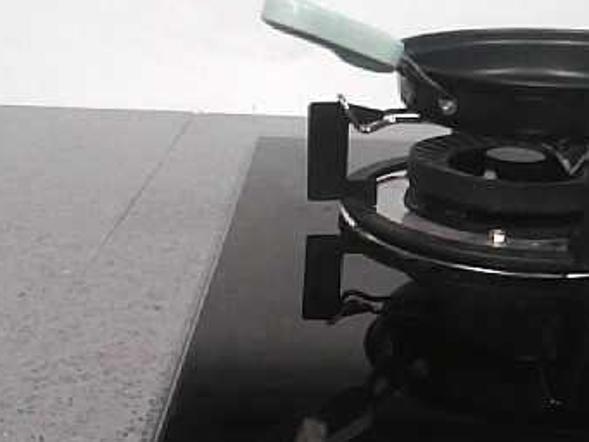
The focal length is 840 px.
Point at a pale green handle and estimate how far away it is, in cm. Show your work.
Position in the image: (368, 49)
Edges: (265, 4), (398, 61)
Span in the image = √((398 - 265)² + (61 - 4)²) = 145 px
Real span ≈ 6.1 cm
Depth = focal length × real span / span in the image = 840 × 6.1 / 145 = 35.3 cm
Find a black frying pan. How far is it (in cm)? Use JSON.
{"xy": [525, 85], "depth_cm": 34.3}
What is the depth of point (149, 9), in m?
0.672
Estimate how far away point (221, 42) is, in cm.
68.3
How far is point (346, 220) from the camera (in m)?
0.436
